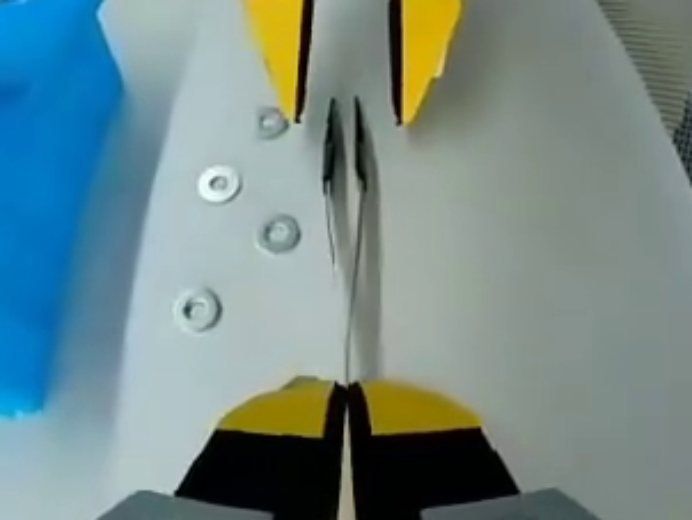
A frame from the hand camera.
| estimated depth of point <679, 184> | 170 millimetres. |
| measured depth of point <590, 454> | 131 millimetres. |
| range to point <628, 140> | 180 millimetres. |
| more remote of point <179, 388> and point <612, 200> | Point <612, 200>. |
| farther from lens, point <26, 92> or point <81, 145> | Point <26, 92>. |
